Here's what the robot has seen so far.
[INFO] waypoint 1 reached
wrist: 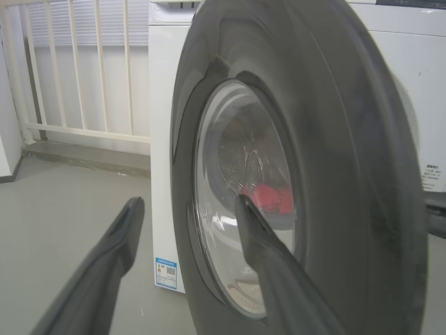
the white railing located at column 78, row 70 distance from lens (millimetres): 1076
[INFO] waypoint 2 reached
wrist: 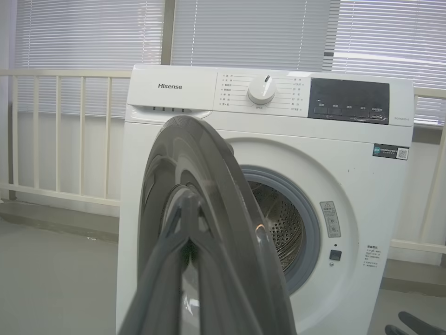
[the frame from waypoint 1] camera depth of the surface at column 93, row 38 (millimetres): 998
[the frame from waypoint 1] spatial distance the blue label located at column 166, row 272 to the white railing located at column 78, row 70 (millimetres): 1093
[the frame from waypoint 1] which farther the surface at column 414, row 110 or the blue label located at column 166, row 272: blue label located at column 166, row 272
